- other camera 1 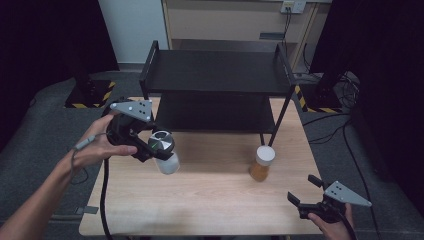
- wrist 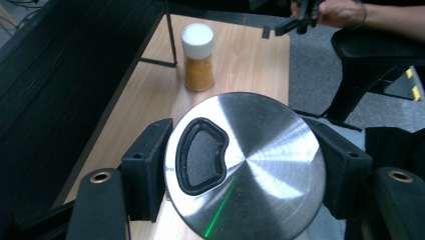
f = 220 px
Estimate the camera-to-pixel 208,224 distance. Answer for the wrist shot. around 6.8 centimetres
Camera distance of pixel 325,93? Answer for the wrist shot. around 127.0 centimetres
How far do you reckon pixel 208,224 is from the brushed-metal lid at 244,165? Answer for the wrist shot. around 2.2 centimetres
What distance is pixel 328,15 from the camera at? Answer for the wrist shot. around 43.7 centimetres
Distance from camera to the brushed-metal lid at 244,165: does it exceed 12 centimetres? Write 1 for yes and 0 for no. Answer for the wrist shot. 0
